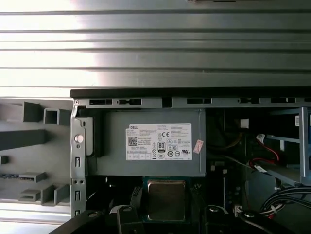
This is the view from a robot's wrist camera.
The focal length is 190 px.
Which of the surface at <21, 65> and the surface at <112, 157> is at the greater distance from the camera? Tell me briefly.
It's the surface at <21, 65>.

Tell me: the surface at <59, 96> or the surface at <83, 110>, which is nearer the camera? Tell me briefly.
The surface at <83, 110> is closer to the camera.

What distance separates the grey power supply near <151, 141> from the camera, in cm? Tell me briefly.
Looks like 22.8 cm.

